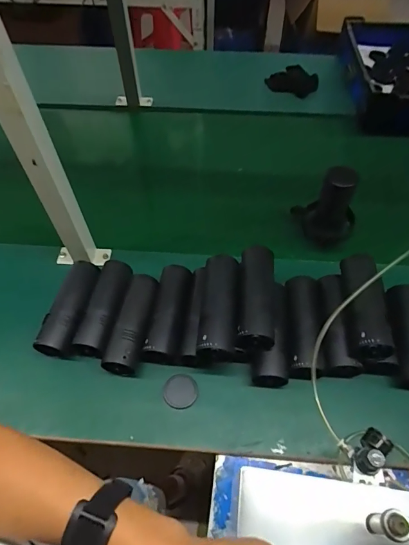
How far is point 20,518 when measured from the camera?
0.288 m

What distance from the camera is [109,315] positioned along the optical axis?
0.579 meters

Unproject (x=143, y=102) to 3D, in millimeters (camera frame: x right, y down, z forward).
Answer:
(-173, -484, 1029)

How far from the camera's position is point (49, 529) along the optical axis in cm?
29.4

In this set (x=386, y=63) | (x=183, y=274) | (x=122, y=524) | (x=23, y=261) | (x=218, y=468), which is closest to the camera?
(x=122, y=524)

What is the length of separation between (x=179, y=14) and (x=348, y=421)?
7.951ft

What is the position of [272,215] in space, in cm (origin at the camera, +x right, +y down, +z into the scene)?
(16.1, -13.5, 86.1)

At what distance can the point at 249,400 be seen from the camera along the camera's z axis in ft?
1.825

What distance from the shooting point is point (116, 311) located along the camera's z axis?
0.583 metres

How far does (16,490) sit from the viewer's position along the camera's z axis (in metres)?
0.287

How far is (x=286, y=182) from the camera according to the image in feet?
2.701

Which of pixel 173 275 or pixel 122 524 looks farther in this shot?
pixel 173 275

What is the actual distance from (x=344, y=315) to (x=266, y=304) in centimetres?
12.0

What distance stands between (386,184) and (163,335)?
770mm

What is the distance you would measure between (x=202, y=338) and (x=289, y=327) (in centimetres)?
15.6

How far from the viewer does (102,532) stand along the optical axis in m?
0.280

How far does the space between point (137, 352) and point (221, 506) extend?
24.0 centimetres

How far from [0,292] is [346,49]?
1.201 metres

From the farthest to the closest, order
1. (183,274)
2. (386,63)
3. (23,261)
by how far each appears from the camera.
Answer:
1. (386,63)
2. (23,261)
3. (183,274)

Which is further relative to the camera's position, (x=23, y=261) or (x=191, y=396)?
(x=23, y=261)

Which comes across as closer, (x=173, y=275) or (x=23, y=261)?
(x=173, y=275)

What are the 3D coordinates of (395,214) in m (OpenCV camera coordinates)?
(0.530, -0.160, 1.007)

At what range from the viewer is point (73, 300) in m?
0.596
